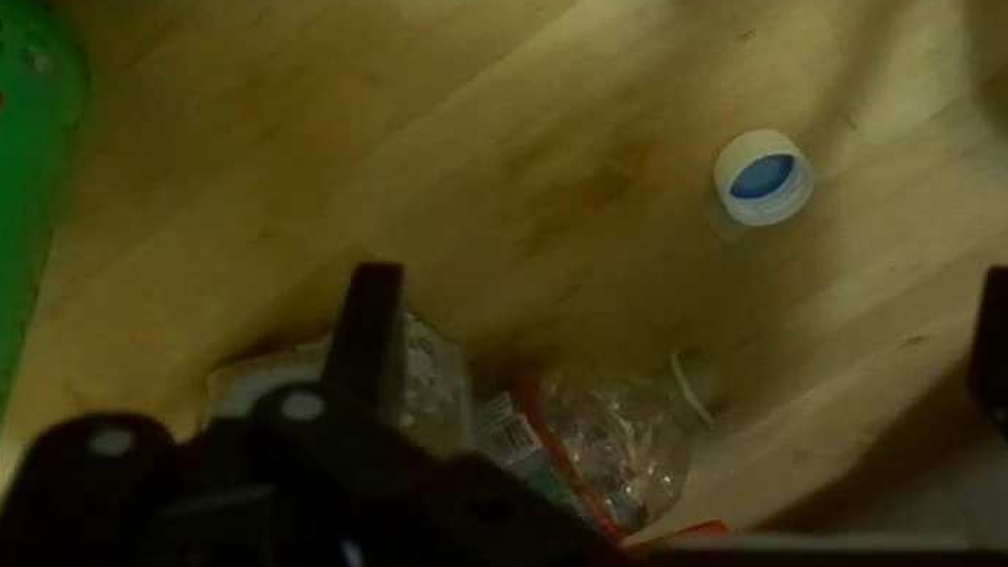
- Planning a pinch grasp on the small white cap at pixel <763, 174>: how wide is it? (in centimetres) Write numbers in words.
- Three centimetres.
